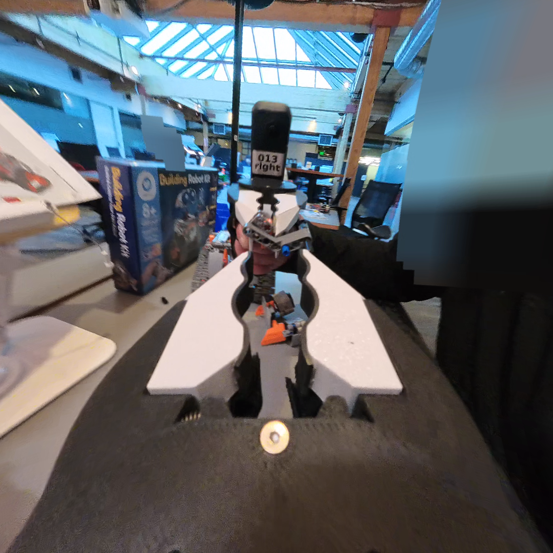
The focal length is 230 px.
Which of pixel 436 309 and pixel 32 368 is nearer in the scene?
pixel 32 368

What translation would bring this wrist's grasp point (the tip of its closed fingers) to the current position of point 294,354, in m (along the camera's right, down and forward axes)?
(0.027, 0.130, 0.187)

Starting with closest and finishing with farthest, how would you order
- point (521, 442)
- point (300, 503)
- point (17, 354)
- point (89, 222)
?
point (300, 503) < point (521, 442) < point (17, 354) < point (89, 222)

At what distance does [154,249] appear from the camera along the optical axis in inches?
17.21

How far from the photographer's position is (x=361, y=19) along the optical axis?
10.306ft

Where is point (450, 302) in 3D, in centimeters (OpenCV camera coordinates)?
(24.9, 3.8, 33.2)

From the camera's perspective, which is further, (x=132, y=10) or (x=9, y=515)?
(x=132, y=10)

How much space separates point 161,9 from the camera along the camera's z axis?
3.464m

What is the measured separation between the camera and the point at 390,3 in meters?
2.961

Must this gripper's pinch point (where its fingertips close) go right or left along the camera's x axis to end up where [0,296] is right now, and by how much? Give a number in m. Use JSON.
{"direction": "left", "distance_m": 0.320}

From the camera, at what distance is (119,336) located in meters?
0.334

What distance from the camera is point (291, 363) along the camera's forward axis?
1.065ft

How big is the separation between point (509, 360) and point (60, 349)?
0.516 metres

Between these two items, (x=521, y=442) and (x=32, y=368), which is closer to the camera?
(x=521, y=442)

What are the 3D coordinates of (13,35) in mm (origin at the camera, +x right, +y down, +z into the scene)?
(-4827, -4421, 4252)

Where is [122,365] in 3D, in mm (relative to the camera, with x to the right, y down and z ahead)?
(-45, 26, 68)

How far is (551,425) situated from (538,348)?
0.062 metres

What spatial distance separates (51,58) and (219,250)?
24.841ft

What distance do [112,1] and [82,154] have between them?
2.244 metres

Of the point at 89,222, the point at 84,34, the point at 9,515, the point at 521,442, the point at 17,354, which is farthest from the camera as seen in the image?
the point at 84,34

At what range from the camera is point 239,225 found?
0.251m

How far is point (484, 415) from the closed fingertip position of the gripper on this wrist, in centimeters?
28.9

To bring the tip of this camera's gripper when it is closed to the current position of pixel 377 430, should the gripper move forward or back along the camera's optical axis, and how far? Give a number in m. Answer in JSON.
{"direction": "back", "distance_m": 0.101}

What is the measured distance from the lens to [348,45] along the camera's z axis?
162.97 inches

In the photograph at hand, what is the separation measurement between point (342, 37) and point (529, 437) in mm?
5790

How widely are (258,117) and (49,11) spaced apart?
640.0 centimetres

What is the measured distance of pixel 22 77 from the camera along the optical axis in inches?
176.17
